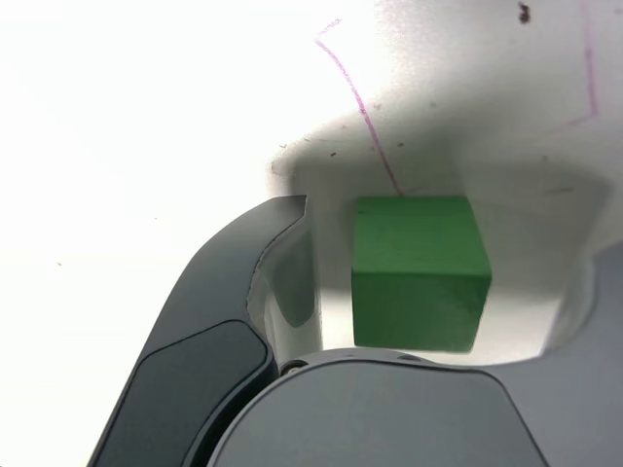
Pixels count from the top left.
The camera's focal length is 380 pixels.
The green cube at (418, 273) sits 4 in from the camera.
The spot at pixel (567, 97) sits 4 in from the camera.
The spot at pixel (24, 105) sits 5 in from the camera.
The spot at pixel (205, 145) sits 5 in from the camera.
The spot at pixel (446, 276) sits 4 in from the camera.
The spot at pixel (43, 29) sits 5 in from the camera.
